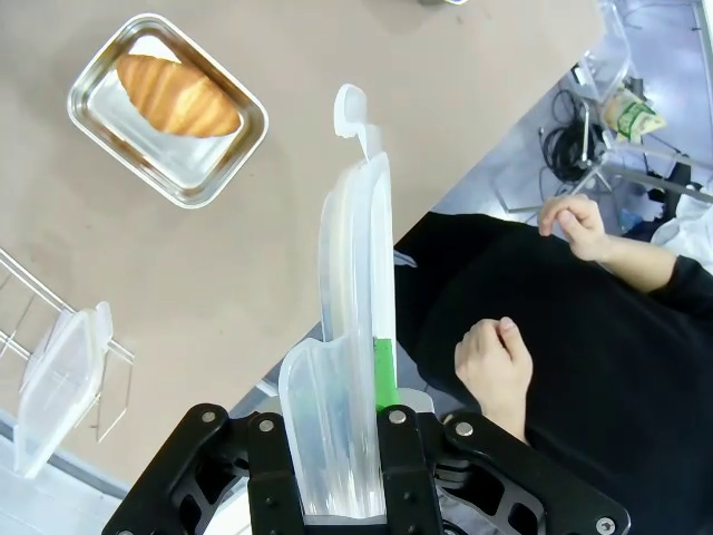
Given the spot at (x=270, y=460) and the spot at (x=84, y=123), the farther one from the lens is the spot at (x=84, y=123).
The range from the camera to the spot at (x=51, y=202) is 342 mm.
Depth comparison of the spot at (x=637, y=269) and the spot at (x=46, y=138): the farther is the spot at (x=637, y=269).
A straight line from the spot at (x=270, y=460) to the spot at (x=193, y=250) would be 392 mm long.
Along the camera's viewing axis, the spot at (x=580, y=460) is 438 mm out.
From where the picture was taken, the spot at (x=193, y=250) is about 437 mm away.
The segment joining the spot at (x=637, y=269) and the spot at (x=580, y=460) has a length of 301 mm.
